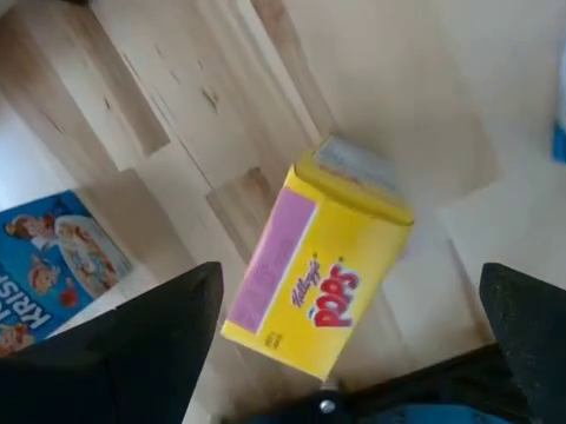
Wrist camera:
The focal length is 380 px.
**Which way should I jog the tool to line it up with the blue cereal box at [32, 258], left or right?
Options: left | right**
left

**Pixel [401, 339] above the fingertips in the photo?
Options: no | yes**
no

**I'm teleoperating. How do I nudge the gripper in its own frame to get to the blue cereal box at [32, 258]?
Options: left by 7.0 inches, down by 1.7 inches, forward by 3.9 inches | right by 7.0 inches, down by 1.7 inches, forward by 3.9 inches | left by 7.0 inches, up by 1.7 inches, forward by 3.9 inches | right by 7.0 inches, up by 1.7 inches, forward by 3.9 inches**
left by 7.0 inches, down by 1.7 inches, forward by 3.9 inches

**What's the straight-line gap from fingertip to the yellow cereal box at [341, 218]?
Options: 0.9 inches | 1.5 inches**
0.9 inches

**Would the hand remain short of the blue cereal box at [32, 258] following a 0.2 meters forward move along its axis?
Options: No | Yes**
No

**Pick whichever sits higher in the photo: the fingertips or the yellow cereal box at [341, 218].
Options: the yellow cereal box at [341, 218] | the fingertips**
the yellow cereal box at [341, 218]

